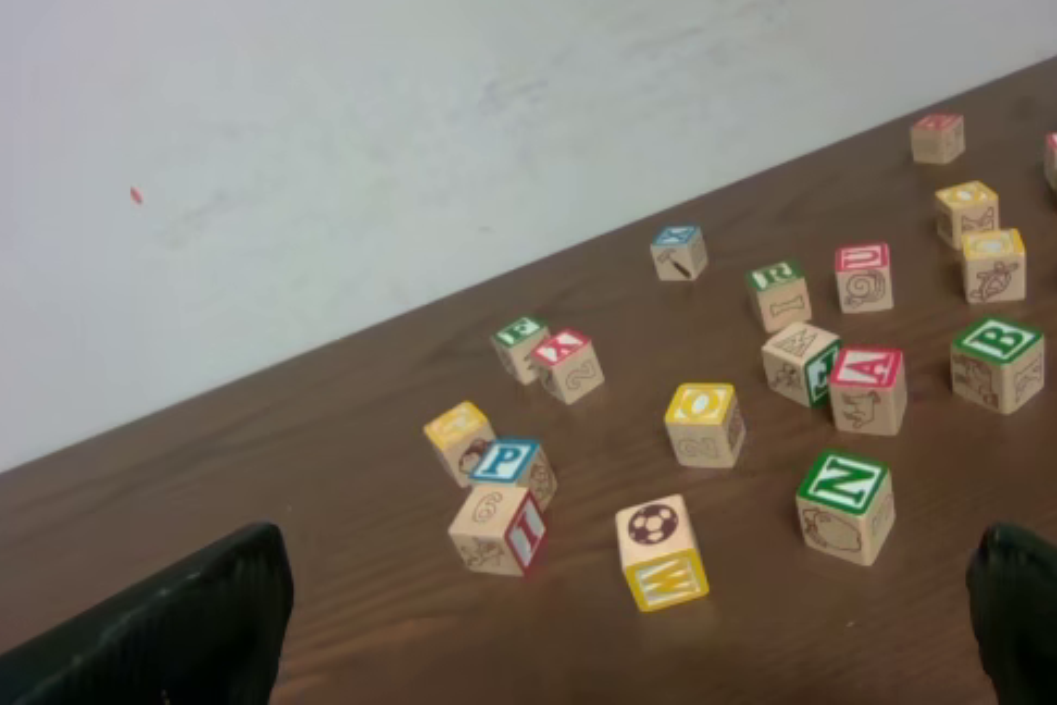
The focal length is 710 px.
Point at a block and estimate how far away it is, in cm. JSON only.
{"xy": [657, 549], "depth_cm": 27.9}
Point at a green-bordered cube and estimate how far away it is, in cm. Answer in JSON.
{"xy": [847, 512], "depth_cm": 26.9}
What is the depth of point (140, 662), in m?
0.07
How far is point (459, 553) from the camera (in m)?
0.33
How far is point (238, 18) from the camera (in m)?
0.50
